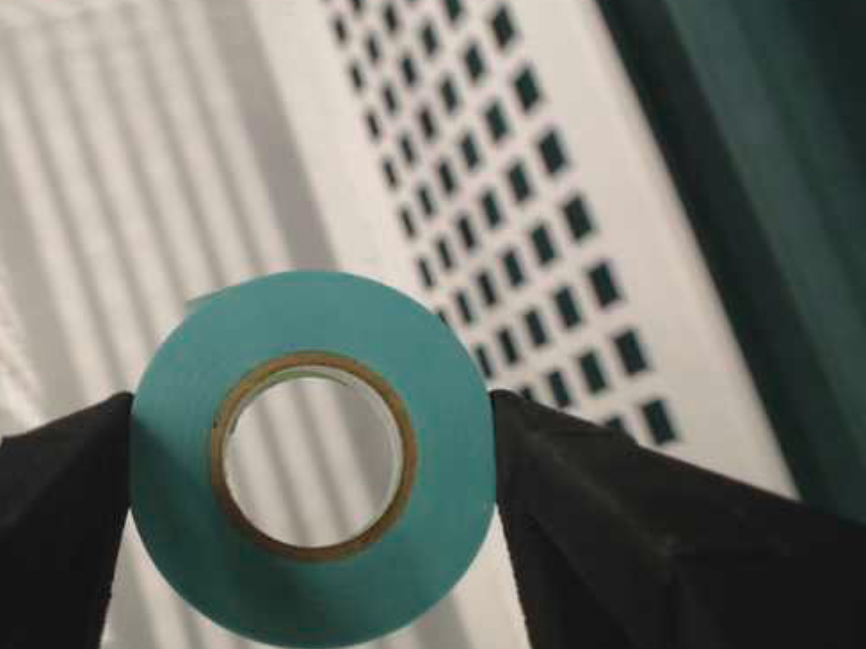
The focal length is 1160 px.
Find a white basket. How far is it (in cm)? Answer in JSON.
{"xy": [86, 159], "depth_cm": 33.6}
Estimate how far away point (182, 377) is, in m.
0.151
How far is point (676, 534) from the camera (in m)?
0.099
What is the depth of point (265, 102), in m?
0.351
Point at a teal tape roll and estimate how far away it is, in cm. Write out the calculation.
Position in the image: (315, 601)
Edge pixels: (312, 271), (312, 648)
Size in the image = 648 − 271 = 377 px
Physical size ≈ 4.9 cm
Distance = focal length × physical size ÷ size in the image = 1160 × 4.9 ÷ 377 = 15.1 cm
